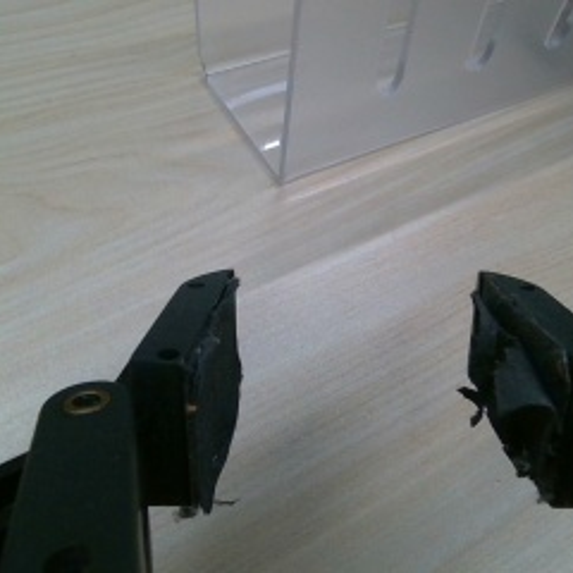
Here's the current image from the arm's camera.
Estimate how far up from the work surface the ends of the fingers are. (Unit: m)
0.034 m
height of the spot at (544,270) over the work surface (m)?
0.000 m
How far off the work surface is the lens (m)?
0.132 m
